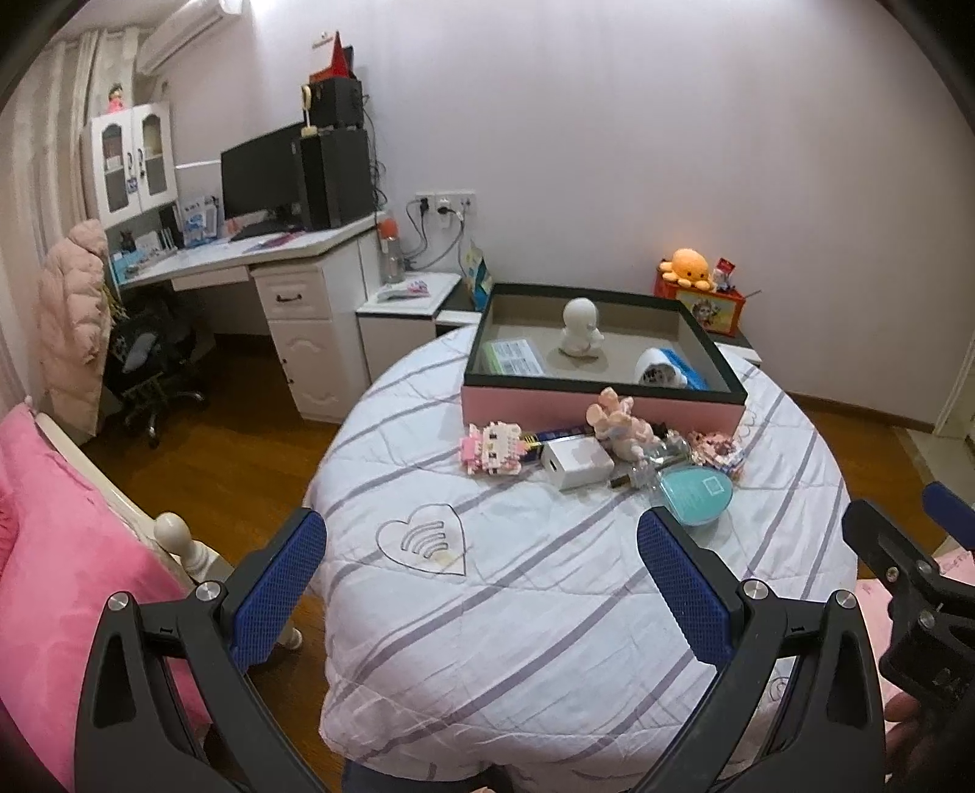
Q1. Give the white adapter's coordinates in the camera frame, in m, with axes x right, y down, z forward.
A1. 0.080, 0.047, 0.294

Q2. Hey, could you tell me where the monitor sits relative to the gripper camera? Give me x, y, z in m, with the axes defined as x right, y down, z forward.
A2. -0.916, -0.954, 1.198

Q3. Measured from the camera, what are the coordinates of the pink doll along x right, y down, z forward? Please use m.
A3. 0.113, 0.016, 0.287

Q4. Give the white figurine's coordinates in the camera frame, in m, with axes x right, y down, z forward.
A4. 0.120, -0.085, 0.418

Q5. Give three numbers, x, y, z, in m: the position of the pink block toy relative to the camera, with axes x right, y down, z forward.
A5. 0.012, 0.038, 0.301

